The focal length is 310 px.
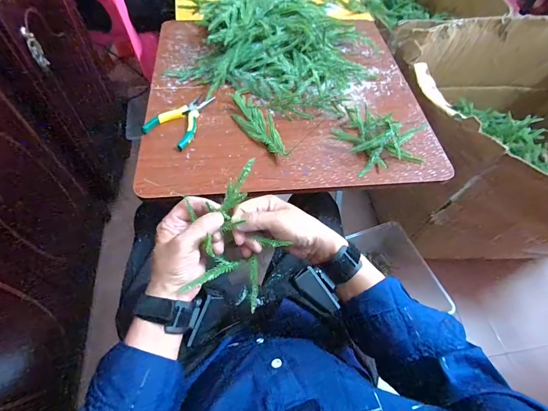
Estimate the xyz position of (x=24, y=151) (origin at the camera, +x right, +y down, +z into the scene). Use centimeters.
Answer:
(-52.6, -11.6, 64.7)

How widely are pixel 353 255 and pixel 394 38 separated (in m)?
0.835

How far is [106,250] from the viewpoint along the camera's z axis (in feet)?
3.374

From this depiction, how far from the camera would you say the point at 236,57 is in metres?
0.645

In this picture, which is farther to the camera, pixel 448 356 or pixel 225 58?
pixel 225 58

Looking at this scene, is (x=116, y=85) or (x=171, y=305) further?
(x=116, y=85)

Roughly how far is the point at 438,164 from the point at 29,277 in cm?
83.7

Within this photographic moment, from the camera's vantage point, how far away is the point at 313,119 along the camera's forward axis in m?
0.624

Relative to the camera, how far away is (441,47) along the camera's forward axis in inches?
36.96

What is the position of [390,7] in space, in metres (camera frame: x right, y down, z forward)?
(0.532, -0.903, 1.375)

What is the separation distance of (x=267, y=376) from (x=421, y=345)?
17.8cm

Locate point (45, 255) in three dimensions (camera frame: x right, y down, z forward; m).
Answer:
(-0.501, 0.109, 0.679)

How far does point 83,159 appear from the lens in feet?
2.722

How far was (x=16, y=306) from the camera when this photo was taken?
58.5cm

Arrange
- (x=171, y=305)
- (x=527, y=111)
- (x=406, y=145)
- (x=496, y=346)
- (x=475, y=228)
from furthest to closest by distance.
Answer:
(x=527, y=111), (x=496, y=346), (x=475, y=228), (x=406, y=145), (x=171, y=305)

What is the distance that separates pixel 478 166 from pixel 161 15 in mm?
1111

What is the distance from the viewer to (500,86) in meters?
1.156

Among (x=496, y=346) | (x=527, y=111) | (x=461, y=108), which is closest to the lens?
(x=496, y=346)

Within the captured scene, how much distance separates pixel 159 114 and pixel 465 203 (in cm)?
73.2

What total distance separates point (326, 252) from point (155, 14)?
1112mm

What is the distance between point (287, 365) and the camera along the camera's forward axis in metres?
0.336

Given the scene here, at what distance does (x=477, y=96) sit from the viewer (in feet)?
3.810

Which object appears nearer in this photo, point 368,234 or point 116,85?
point 368,234
